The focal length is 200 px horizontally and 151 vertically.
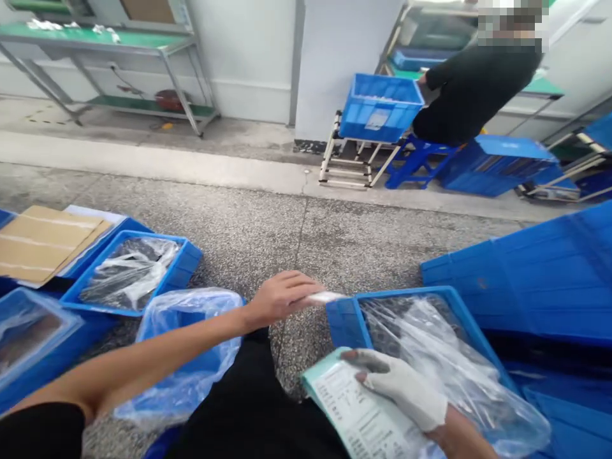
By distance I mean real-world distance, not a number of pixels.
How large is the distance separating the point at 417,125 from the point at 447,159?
533 mm

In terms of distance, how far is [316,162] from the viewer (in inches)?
85.98

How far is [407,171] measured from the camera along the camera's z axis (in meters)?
1.998

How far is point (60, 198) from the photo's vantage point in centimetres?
161.3

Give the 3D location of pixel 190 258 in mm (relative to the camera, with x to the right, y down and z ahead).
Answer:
(-750, 252, 1228)

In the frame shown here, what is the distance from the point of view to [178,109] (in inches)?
82.17

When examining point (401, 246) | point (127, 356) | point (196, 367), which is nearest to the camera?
point (127, 356)

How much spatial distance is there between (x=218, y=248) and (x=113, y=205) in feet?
3.807

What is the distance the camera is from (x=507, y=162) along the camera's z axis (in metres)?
1.781

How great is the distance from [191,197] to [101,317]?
121.3 centimetres

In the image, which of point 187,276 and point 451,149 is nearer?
point 187,276

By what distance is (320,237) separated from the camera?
1.563 meters

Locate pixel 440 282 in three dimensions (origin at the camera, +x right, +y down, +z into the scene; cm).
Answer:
(87.8, 46.3, 137.0)

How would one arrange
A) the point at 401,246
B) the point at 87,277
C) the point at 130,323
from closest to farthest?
1. the point at 87,277
2. the point at 130,323
3. the point at 401,246

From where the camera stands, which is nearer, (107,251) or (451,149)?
(107,251)

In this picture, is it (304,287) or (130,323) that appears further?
(130,323)

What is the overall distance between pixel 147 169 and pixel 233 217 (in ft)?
3.686

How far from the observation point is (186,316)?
4.030ft

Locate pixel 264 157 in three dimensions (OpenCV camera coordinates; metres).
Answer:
(-0.467, -1.053, 2.144)

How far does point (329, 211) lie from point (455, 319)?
1189 mm

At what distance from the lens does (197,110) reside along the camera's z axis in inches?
83.34

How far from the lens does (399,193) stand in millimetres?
2030

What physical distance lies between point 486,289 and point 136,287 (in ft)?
5.995
